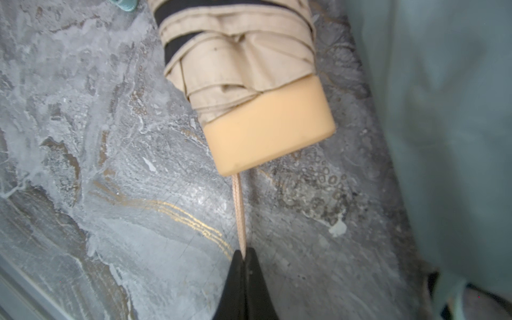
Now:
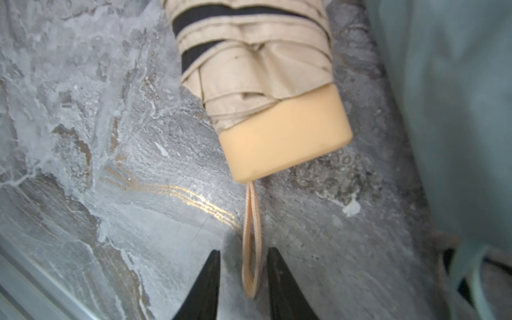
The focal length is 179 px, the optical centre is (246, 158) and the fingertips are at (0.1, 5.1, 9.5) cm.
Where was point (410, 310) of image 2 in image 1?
out of view
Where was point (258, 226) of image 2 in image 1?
[243, 240]
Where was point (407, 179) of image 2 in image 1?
[393, 201]
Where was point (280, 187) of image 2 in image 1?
[266, 205]
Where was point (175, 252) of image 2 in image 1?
[163, 268]
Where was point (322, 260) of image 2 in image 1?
[309, 280]
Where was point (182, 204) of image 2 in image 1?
[170, 220]
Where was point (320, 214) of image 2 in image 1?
[306, 233]
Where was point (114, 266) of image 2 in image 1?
[103, 281]
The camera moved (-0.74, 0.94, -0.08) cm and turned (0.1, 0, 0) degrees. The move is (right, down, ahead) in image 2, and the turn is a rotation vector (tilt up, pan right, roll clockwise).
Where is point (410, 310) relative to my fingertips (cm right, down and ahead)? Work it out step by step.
Same point in image 1: out of view, so can't triangulate
Depth by eye ≈ 8.4 cm
Right of the camera ≈ 7.7 cm
Down from the camera ≈ 6.7 cm
From the fingertips = (right, down, depth) - fingertips = (7.7, 6.7, 8.4) - (0.1, 5.1, 9.5) = (7.6, 1.6, -1.1) cm
Is that point where the fingertips would close? no
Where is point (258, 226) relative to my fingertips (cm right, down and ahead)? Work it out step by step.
Same point in image 1: (243, 240)
Lens distortion: small
With the camera's turn undone = (243, 240) rotated by (-0.1, 0, 0) degrees = (243, 240)
Parallax in x = 243 - 258 = -15 px
Pixels from centre = 243 - 246 = -3 px
Depth = (focal length * move right - pixels from centre * move ahead) / parallax = (179 * (-0.74) - (-3) * (-0.08)) / (-15) = (-132.46 - 0.24) / (-15) = -132.7 / (-15) = 8.8 cm
Right of the camera = (x - centre x) * depth / focal length = (258 - 246) * 8.8 / 179 = 0.6 cm
Down from the camera = (y - centre y) * depth / focal length = (226 - 158) * 8.8 / 179 = 3.3 cm
From the fingertips = (right, down, depth) - fingertips = (0.6, 3.3, 8.8) - (0.1, 5.1, 9.5) = (0.5, -1.8, -0.7) cm
Is that point where the fingertips would close? no
